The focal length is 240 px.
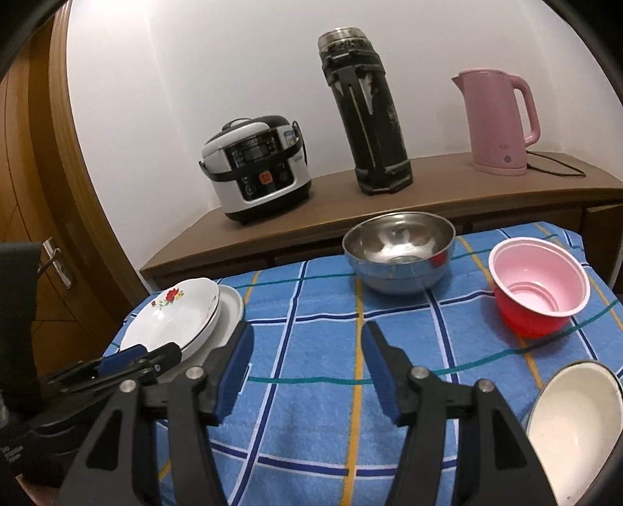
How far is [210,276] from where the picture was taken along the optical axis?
0.463 meters

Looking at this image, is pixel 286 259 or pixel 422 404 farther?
pixel 286 259

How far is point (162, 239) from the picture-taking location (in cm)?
60.4

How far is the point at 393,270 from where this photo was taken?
0.673ft

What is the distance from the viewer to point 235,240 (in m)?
0.431

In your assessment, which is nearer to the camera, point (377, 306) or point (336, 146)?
point (377, 306)

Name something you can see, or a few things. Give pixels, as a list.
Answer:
- cream bowl (576, 432)

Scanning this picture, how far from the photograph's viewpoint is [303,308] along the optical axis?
0.911 ft

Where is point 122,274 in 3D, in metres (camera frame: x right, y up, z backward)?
(-0.438, -0.020, -0.452)

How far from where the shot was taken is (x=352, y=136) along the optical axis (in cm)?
38.0

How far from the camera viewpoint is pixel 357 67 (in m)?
0.278

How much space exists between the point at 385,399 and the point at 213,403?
0.196 feet

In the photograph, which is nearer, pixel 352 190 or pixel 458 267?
pixel 458 267

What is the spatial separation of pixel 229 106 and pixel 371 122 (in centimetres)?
53.7

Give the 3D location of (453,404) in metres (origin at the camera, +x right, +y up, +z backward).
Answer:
(0.052, -0.048, -0.061)

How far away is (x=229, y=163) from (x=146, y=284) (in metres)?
0.383

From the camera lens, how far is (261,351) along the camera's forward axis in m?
0.240

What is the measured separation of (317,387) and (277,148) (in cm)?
40.1
